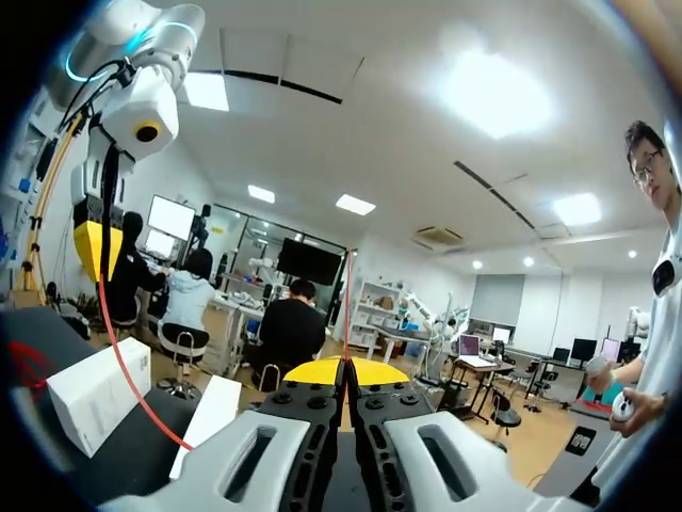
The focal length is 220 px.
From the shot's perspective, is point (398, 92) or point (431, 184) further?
point (431, 184)

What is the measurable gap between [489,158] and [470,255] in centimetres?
313.8

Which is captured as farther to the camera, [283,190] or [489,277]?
[489,277]

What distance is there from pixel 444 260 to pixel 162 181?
619.7 centimetres

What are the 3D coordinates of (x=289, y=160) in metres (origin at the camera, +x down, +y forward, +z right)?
(-1.440, 2.934, -0.825)

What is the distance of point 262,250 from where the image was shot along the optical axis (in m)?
5.193

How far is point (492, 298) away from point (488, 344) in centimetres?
117.7

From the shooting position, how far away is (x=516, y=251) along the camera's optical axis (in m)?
3.352

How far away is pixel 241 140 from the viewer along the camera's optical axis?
2576 millimetres

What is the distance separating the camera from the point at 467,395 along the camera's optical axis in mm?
2107

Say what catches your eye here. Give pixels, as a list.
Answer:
- strap (126,376)

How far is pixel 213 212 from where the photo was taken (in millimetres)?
5134

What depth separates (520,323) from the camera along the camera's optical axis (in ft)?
12.530

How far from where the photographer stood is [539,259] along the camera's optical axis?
3.230 m

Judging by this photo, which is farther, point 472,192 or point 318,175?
point 318,175

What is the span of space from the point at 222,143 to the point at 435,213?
349.2 centimetres

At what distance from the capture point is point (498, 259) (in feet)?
13.342

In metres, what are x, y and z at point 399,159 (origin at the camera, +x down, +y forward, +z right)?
(-1.119, 2.261, 0.578)
